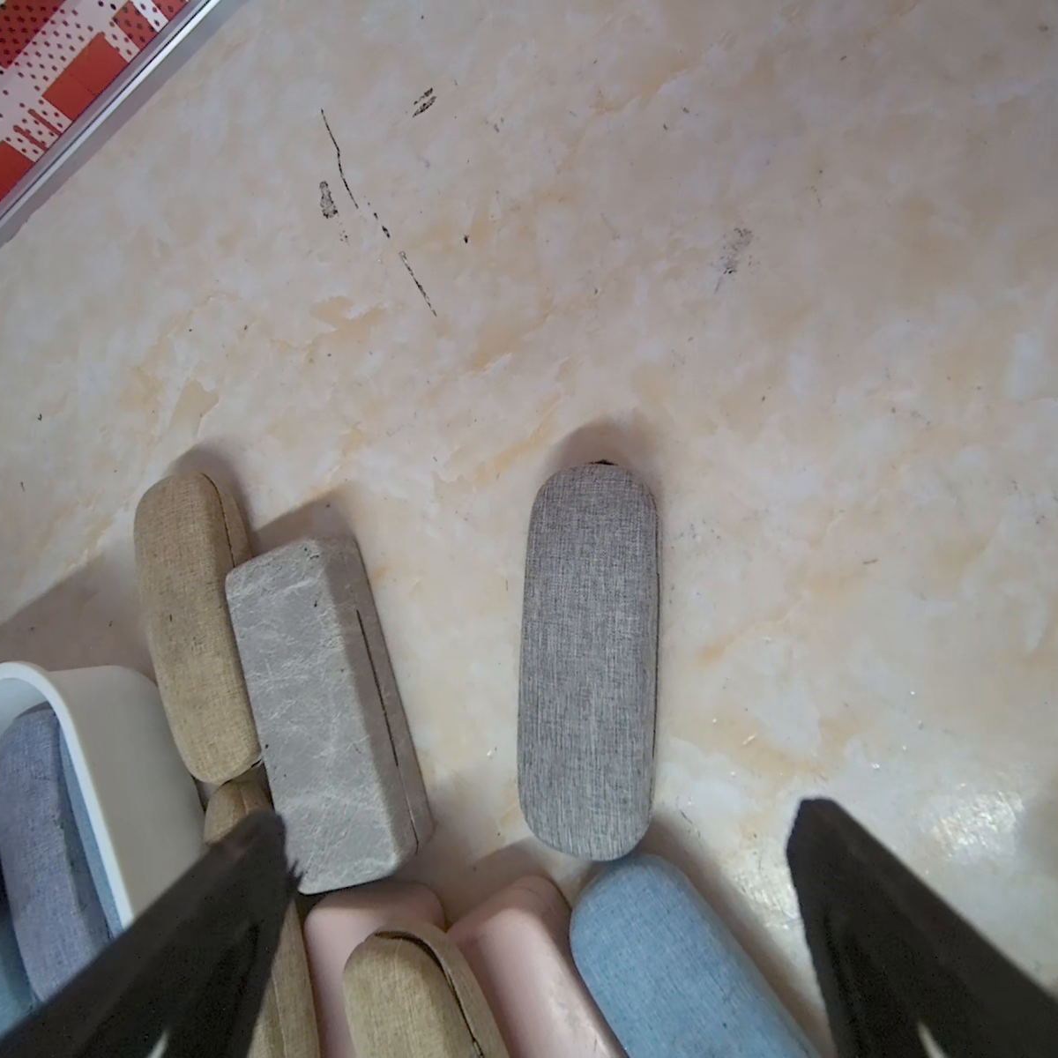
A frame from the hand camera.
required jaw opening for the grey fabric case at [591, 563]	6.0 cm
the grey fabric case at [591, 563] depth from viewpoint	26.1 cm
